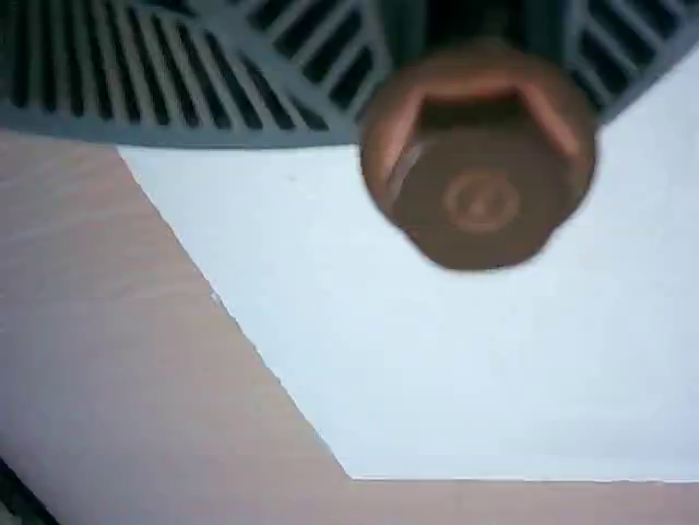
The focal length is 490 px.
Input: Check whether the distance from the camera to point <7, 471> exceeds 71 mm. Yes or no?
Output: Yes.
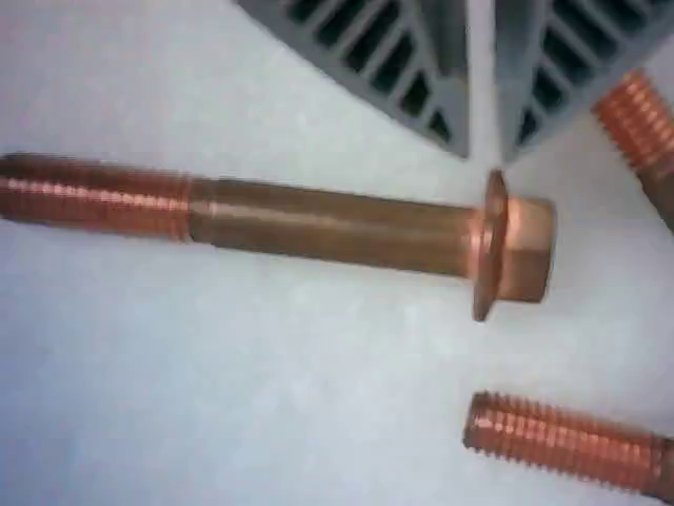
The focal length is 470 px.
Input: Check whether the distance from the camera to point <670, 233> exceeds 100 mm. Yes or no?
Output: Yes.
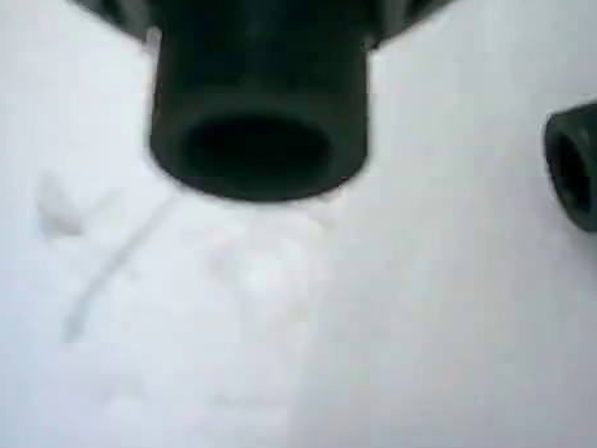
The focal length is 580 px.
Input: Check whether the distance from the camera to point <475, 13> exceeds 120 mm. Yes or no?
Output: Yes.
